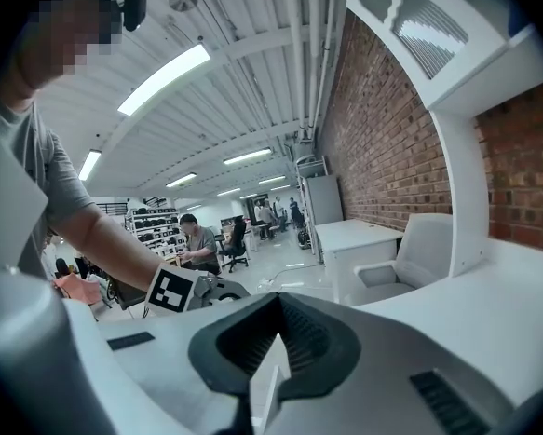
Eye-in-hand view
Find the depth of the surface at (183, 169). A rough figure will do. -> 3.32 m
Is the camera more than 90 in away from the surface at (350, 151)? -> nope
